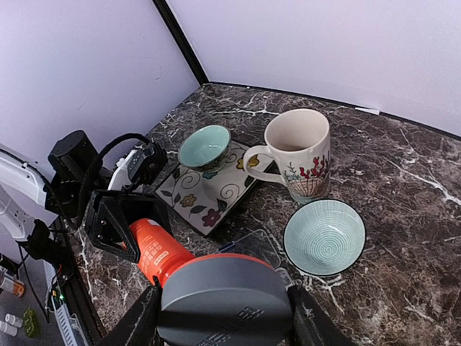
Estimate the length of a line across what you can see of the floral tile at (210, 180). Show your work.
Real size ≈ 20.8 cm
Edges: (180, 215), (243, 144)
Size in pixels = √((243 − 180)² + (215 − 144)²) = 95 px
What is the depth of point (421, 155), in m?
0.35
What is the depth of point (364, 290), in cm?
27.5
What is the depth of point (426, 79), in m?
0.34
